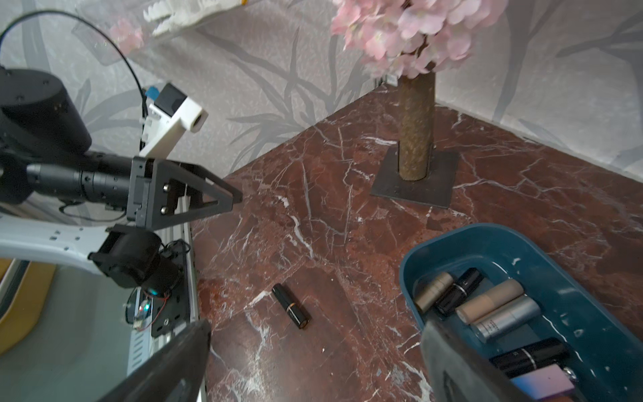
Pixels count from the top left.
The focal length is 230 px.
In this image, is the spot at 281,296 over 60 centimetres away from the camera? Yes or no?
no

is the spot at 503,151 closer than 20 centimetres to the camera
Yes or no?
no

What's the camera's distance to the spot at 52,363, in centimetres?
44.3 centimetres

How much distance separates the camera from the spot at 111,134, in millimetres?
560 millimetres

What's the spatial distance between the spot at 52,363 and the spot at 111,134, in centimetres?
46.7 centimetres

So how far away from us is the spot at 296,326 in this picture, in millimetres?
355 millimetres

